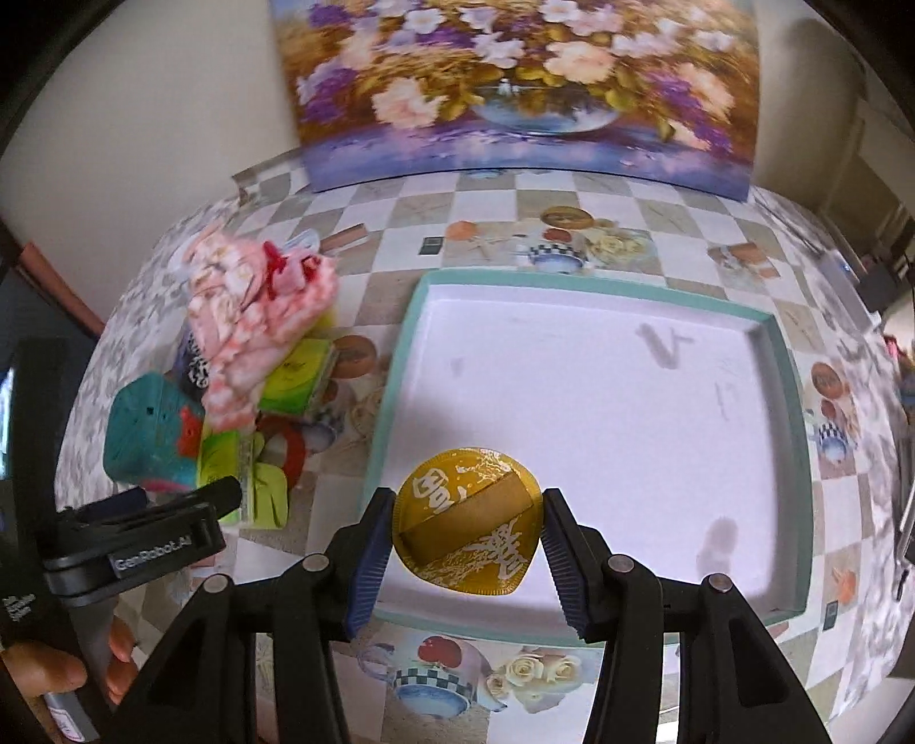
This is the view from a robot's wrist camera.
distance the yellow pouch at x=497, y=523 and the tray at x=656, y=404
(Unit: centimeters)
It's about 16.8 centimeters.
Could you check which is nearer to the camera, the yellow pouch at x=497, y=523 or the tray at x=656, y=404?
Pretty sure it's the yellow pouch.
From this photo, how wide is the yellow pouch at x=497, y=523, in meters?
It's about 0.049 meters across.
